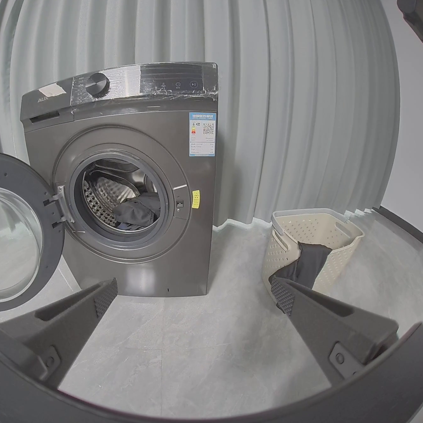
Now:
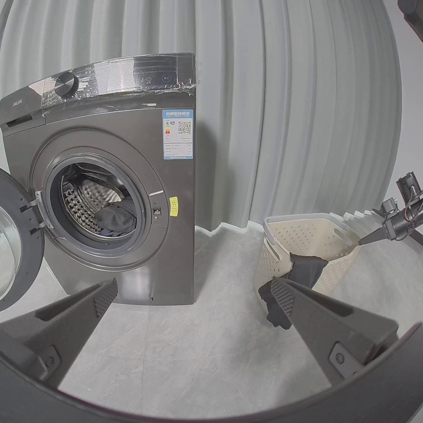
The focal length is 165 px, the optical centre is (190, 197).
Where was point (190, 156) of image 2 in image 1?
[212, 154]
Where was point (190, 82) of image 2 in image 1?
[215, 89]
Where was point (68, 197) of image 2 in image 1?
[84, 193]
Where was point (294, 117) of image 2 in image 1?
[296, 119]
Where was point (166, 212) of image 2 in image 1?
[188, 205]
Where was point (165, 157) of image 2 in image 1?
[191, 154]
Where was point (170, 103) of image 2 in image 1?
[196, 107]
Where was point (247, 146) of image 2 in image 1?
[253, 147]
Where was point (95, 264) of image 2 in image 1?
[114, 257]
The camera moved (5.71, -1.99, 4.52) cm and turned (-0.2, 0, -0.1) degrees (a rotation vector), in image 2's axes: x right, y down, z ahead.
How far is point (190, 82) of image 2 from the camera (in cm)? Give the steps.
Same point in image 1: (215, 89)
Lens distortion: too large to triangulate
Depth by eye ≈ 29.5 cm
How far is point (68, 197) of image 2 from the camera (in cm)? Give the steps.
Same point in image 1: (84, 193)
Lens distortion: too large to triangulate
Depth by eye ≈ 51.5 cm
